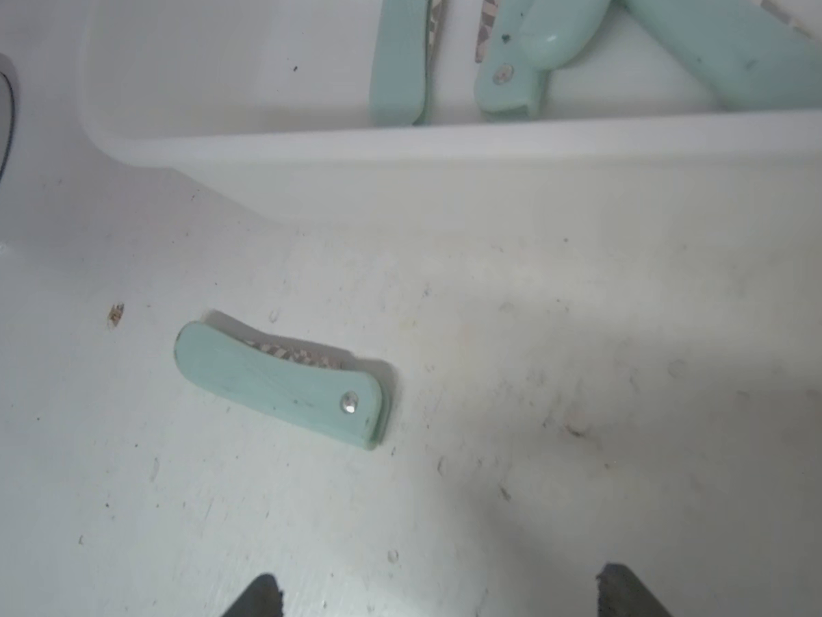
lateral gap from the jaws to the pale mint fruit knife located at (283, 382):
4.2 centimetres left
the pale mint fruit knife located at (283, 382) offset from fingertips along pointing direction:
7.4 centimetres
